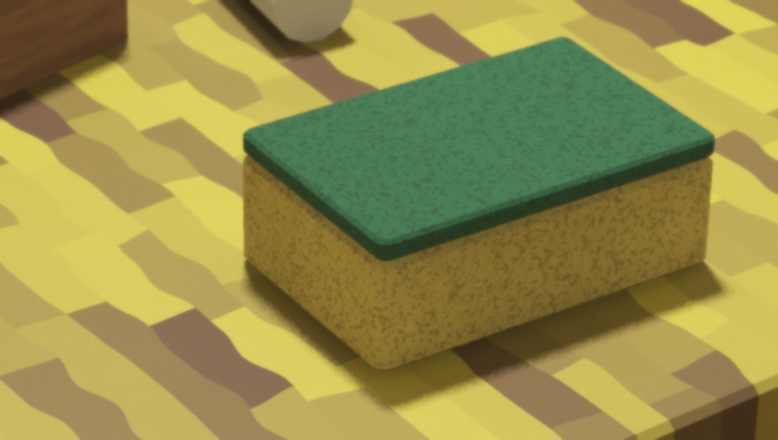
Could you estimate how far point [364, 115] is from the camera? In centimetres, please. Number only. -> 79.5
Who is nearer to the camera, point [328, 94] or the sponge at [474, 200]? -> sponge at [474, 200]
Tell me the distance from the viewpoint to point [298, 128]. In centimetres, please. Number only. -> 78.9
